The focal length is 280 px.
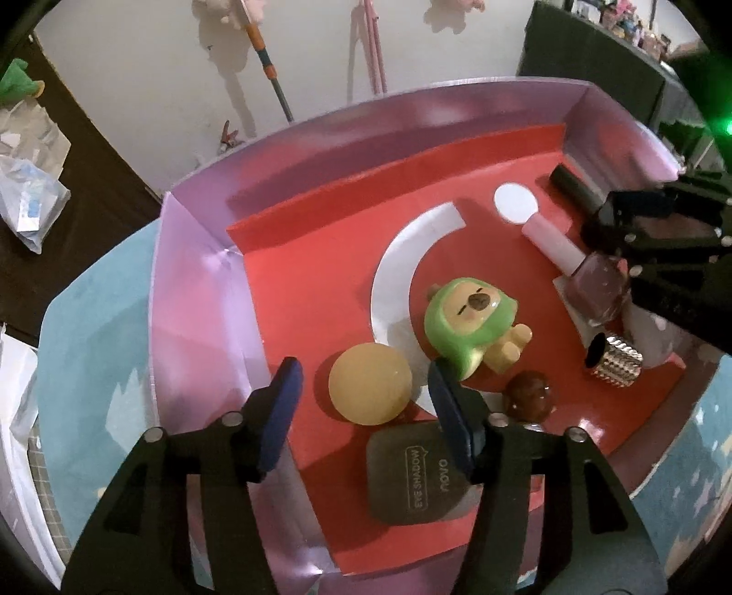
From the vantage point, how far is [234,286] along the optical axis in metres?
0.162

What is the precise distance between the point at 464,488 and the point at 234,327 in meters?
0.143

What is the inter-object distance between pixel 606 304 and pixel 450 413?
111mm

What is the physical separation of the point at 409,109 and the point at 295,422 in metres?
0.178

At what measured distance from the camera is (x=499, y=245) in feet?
0.505

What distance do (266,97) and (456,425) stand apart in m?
1.131

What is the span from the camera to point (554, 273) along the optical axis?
0.143 meters

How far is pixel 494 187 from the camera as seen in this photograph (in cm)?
16.6

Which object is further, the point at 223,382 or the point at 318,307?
the point at 318,307

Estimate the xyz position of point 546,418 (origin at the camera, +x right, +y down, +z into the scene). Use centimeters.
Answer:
(8.3, 5.7, 9.9)

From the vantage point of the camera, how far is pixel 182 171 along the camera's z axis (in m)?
0.947

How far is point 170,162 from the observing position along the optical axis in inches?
34.70

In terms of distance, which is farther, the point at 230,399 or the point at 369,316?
the point at 369,316

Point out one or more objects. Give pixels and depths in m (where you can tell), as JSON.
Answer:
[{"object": "grey eye-shadow case", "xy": [418, 473], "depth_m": 0.098}, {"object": "yellow ball", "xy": [370, 382], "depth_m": 0.121}, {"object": "brown ball", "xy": [529, 396], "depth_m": 0.101}, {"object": "green-hooded figurine", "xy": [469, 316], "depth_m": 0.108}, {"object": "pink-capped polish bottle", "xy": [572, 261], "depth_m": 0.126}, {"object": "studded silver ring", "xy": [615, 361]}]

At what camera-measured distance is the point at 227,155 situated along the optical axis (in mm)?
121

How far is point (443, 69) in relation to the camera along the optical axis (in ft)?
2.896

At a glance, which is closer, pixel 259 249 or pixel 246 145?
pixel 246 145

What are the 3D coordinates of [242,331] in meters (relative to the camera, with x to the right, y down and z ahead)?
(-0.069, 0.022, 0.151)
